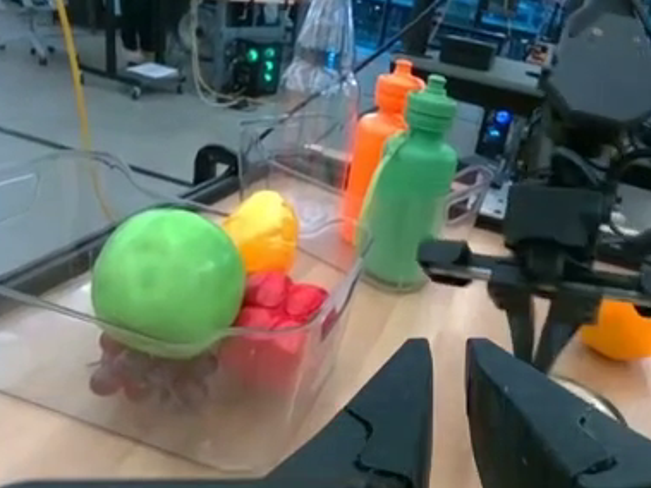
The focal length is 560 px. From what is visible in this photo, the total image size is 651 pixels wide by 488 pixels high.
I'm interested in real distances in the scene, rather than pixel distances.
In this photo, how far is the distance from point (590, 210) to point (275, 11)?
195.10 inches

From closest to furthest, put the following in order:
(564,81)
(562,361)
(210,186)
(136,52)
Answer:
(564,81) → (562,361) → (210,186) → (136,52)

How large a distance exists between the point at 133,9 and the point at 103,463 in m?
4.793

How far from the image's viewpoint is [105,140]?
3.383 m

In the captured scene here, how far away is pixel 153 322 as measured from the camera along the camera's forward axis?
11.43 inches

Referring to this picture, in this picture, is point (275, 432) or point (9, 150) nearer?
point (275, 432)

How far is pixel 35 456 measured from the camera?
324mm

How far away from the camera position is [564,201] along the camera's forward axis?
310mm

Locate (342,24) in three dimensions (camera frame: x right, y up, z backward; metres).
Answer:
(0.018, 0.209, -0.539)

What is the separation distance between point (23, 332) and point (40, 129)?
3.429m

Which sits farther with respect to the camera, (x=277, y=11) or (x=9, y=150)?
(x=277, y=11)

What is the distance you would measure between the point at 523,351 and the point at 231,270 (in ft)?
0.663

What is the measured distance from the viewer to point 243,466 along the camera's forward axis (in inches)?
12.96

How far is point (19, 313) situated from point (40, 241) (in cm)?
13.8

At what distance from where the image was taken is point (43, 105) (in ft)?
12.429

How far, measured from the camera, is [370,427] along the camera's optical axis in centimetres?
6.9

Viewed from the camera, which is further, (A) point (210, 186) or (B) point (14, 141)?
(B) point (14, 141)

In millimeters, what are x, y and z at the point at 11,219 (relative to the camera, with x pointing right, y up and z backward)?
(-217, 17, -417)

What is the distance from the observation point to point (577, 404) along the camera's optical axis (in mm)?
71

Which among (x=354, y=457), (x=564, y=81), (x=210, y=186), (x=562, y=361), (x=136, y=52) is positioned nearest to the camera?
(x=354, y=457)

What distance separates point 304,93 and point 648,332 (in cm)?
39.1

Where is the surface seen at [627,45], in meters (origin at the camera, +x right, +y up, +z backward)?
(0.181, 0.119, -0.315)

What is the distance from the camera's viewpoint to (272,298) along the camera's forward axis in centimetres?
34.4
